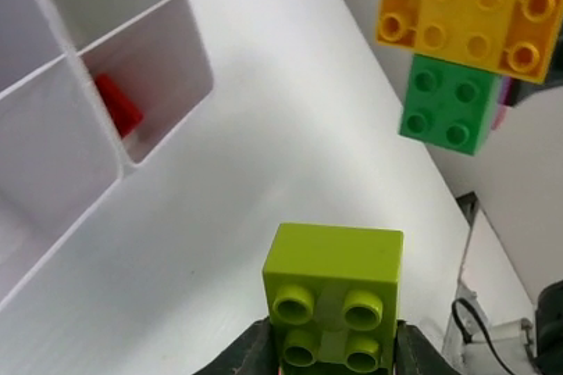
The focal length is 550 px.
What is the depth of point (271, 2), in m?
0.528
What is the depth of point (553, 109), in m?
0.736
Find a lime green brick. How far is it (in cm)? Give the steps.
Position in the image: (330, 275)
Edge pixels: (270, 311), (394, 320)
Span in pixels = sqrt((394 - 270)^2 + (320 - 311)^2) = 124 px
Real span: about 3.0 cm
Depth = focal length * real span / span in pixels = 550 * 3.0 / 124 = 13.3 cm
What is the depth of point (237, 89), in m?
0.436
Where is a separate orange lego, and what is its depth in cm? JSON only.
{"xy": [453, 10], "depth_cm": 18.5}
